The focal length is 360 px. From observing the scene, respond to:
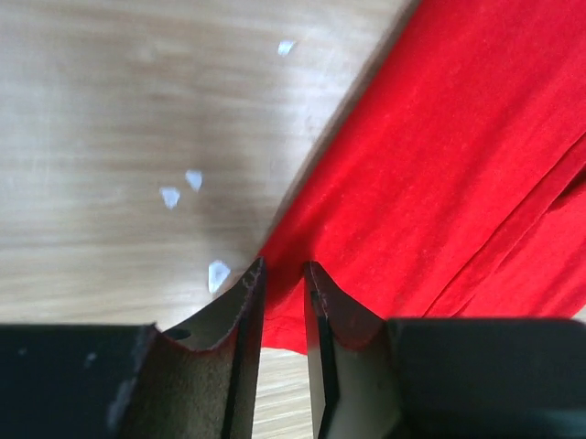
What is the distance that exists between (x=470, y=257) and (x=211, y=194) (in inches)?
5.49

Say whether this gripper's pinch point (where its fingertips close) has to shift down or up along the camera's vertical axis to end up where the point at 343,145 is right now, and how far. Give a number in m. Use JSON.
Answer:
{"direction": "up", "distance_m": 0.045}

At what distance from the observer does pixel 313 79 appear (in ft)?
0.382

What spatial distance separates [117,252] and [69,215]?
0.068 ft

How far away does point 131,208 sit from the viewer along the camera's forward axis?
12.1cm

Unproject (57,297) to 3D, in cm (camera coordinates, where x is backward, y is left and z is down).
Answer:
(-13.1, 8.7, 2.8)

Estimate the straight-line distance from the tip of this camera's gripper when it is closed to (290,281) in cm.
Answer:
1.1

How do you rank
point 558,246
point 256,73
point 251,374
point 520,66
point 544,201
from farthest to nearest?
point 558,246, point 544,201, point 520,66, point 256,73, point 251,374

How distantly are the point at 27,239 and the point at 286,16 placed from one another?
0.354ft

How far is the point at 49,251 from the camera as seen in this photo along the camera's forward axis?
0.396ft

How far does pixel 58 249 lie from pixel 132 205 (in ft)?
0.097

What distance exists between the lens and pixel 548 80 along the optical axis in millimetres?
136

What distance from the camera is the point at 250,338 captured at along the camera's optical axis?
0.264 ft

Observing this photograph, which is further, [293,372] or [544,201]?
[293,372]

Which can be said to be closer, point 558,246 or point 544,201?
point 544,201

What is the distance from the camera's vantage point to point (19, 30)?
0.088 m

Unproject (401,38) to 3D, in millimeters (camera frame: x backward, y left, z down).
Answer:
(-115, -35, -59)

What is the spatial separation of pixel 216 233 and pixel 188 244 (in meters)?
0.011

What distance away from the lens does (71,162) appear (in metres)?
0.108

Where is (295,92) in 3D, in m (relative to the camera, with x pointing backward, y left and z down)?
(-0.117, 0.000, -0.042)

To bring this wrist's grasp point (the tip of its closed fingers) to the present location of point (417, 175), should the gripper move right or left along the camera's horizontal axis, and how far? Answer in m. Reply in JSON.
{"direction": "right", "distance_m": 0.054}

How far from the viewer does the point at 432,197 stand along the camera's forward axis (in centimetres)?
15.7

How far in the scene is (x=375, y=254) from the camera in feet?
0.546

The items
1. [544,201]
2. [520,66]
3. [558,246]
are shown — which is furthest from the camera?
[558,246]

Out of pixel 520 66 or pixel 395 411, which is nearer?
pixel 395 411

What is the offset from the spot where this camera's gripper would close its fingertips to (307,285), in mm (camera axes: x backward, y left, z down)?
(30, -8, 3)
